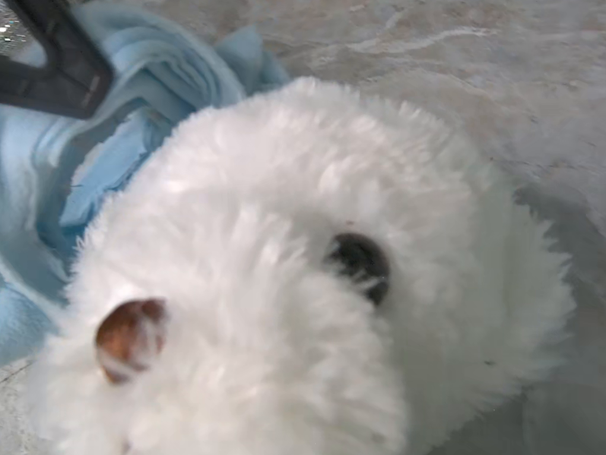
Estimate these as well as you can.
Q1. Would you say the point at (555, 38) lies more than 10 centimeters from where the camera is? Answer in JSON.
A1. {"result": true}

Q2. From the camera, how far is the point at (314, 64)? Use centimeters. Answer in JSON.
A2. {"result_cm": 28.1}

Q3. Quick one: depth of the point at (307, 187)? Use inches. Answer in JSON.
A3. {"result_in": 3.1}

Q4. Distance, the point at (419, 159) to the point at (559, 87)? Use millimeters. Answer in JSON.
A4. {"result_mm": 202}

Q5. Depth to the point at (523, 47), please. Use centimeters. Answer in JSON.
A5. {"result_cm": 26.0}

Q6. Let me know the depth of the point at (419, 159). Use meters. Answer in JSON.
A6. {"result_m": 0.090}

